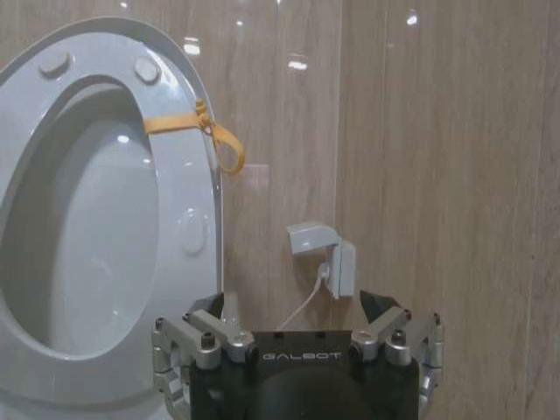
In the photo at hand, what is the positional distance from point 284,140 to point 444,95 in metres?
0.419

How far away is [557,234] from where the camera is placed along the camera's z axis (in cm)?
27.3

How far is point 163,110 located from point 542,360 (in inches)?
20.40

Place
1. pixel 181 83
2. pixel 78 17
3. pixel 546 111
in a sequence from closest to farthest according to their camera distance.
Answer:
pixel 546 111
pixel 181 83
pixel 78 17

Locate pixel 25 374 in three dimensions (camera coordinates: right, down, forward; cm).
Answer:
(-32.8, 15.4, 35.6)

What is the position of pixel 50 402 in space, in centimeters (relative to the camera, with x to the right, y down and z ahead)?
(-30.2, 18.4, 36.2)

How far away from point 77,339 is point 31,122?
243 millimetres

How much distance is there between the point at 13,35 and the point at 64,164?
0.500 meters

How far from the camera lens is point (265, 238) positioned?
759 mm

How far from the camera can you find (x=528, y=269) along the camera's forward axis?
0.300 meters

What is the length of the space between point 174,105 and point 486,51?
1.464 ft

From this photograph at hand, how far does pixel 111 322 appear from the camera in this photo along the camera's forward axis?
1.412 feet

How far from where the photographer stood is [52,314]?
1.326ft

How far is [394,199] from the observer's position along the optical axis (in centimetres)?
57.9

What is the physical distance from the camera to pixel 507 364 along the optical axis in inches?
12.67

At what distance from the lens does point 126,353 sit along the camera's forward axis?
1.195ft

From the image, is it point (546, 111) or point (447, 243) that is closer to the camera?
point (546, 111)

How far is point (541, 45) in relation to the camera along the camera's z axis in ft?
0.966

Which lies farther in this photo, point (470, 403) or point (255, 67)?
point (255, 67)

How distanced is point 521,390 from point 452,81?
0.319 metres

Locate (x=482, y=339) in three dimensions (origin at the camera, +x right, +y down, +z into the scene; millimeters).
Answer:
(257, 120, 356)

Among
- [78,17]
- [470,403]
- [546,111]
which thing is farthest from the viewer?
[78,17]

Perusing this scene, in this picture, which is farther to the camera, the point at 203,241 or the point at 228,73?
the point at 228,73
